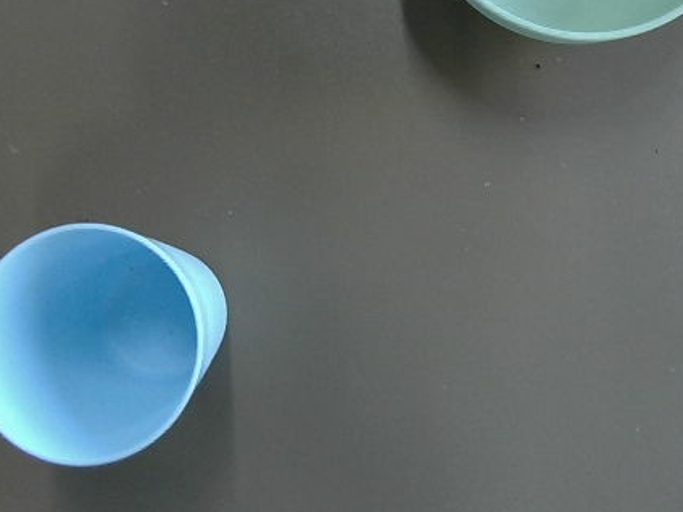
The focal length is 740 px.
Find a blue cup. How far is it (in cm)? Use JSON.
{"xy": [97, 324], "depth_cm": 32.0}
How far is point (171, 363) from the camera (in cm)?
32.2
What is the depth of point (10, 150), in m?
0.327
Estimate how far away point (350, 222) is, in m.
0.330
